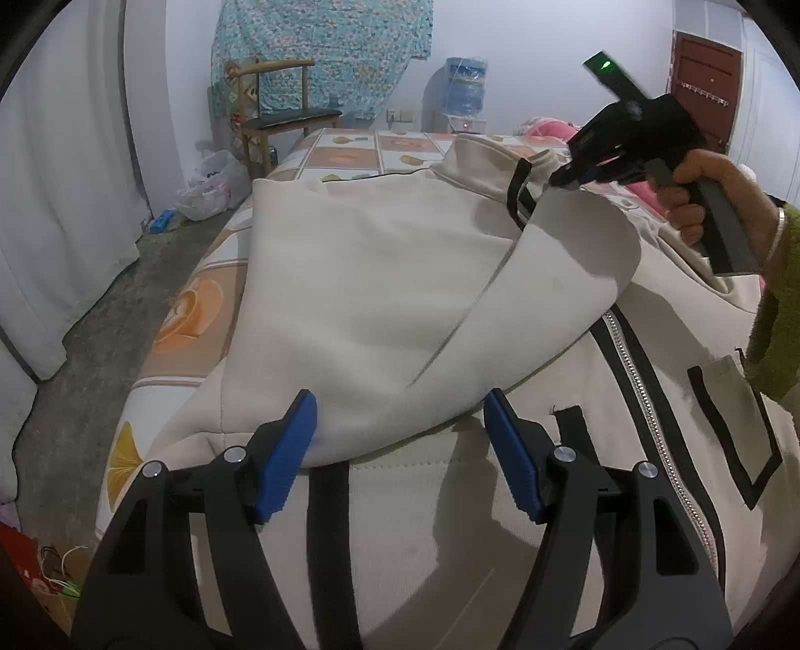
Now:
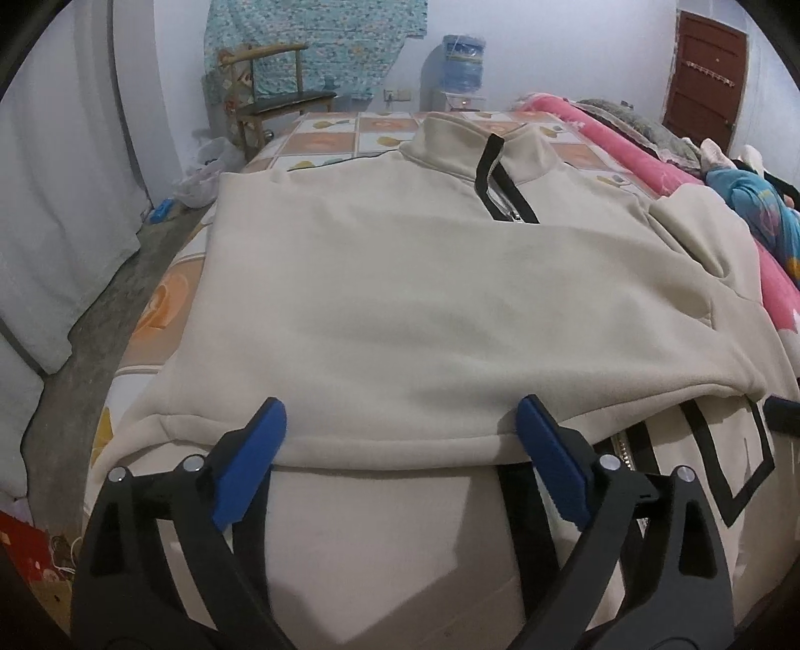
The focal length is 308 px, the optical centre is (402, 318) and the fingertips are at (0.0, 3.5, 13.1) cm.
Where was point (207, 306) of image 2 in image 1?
[258, 314]
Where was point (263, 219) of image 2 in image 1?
[306, 229]
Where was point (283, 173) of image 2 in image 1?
[319, 183]
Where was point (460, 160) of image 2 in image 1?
[492, 182]
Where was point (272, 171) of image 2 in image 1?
[304, 181]
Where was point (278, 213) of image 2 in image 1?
[321, 224]
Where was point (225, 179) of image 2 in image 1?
[261, 185]
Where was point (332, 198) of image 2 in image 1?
[371, 210]
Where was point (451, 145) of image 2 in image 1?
[484, 166]
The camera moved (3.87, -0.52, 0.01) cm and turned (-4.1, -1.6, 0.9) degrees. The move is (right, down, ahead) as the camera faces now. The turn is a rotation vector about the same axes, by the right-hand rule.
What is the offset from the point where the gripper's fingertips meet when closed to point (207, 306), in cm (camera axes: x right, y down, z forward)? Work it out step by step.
In image 1: (258, 314)
Lens distortion: too large to triangulate
Estimated depth ≈ 14.9 cm
Right of the camera ≈ -11.0 cm
Down from the camera ≈ -0.7 cm
Offset = (right, down, depth) - fingertips = (-11.0, -0.7, 14.9) - (0.0, 3.5, 13.1) = (-11.0, -4.2, 1.8) cm
Would the fingertips close on that exact spot? no
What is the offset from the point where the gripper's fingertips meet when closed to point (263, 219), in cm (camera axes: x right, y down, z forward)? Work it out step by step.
In image 1: (306, 229)
Lens distortion: too large to triangulate
Estimated depth ≈ 20.7 cm
Right of the camera ≈ -10.5 cm
Down from the camera ≈ -7.5 cm
Offset = (right, down, depth) - fingertips = (-10.5, -7.5, 20.7) - (0.0, 3.5, 13.1) = (-10.5, -11.0, 7.6) cm
Would the fingertips close on that exact spot? no
